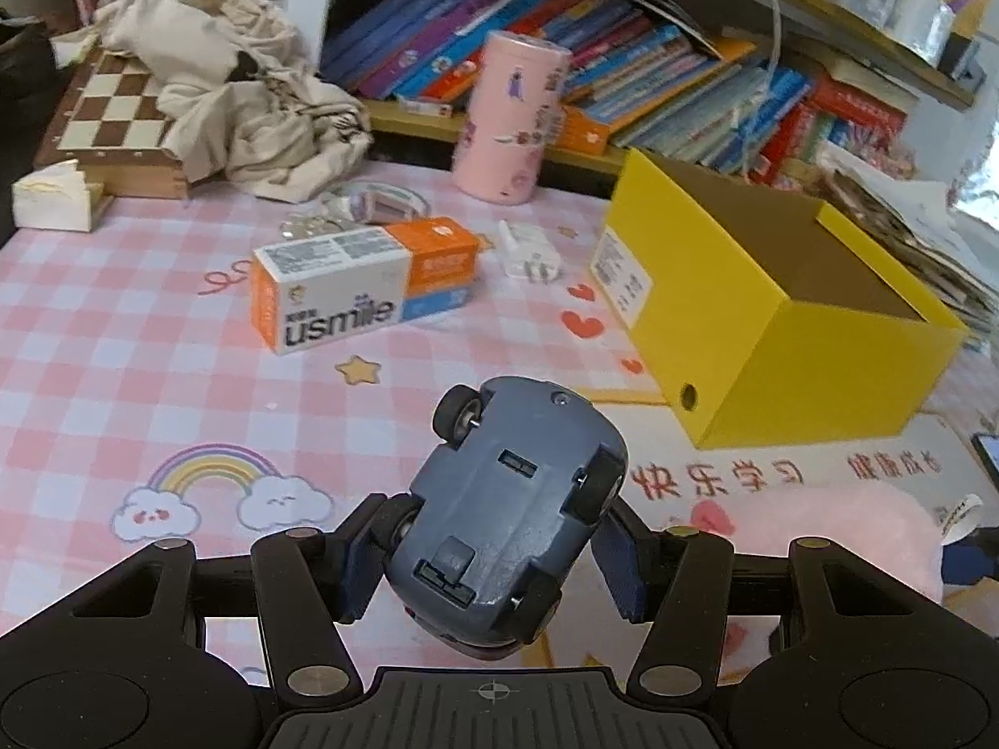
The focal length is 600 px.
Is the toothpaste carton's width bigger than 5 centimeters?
yes
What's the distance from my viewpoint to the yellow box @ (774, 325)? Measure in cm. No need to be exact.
approx. 31 centimeters
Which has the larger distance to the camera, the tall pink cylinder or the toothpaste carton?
the tall pink cylinder
